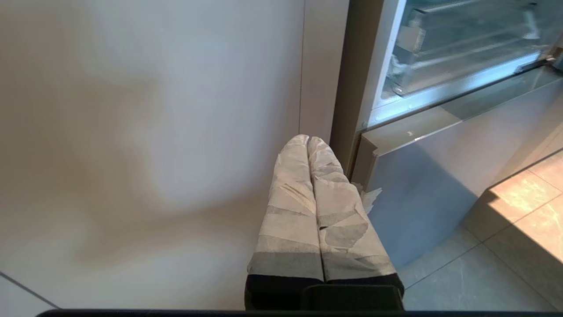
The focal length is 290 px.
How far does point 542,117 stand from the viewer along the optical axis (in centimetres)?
76.7

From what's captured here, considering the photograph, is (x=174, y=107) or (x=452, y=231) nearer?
(x=174, y=107)

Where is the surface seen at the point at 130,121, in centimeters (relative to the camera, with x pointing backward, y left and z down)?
(-33.9, 17.2, -4.4)

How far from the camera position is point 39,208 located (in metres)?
0.358

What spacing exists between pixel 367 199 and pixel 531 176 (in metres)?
1.512

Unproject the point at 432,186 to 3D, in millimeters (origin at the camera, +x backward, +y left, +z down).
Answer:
(-697, -374, 65)

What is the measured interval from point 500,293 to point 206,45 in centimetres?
137.6

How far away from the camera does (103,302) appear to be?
544mm

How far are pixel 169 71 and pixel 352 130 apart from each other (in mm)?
329

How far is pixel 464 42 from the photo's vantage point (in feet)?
1.819

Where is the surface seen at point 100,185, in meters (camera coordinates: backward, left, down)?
(-0.375, 0.231, 0.034)

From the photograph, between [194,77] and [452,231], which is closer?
[194,77]

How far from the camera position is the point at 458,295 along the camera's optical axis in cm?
108.7

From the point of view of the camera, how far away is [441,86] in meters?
0.577

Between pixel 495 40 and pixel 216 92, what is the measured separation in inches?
24.16

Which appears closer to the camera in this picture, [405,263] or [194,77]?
[194,77]

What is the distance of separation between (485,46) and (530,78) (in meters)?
0.162

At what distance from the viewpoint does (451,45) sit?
21.25 inches

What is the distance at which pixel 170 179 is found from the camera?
16.71 inches

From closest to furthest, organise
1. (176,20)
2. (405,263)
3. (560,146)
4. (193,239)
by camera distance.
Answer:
(176,20)
(193,239)
(405,263)
(560,146)

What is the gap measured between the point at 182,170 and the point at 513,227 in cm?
153.1

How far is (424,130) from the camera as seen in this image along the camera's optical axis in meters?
0.528

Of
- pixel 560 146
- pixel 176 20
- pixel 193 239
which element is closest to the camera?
pixel 176 20
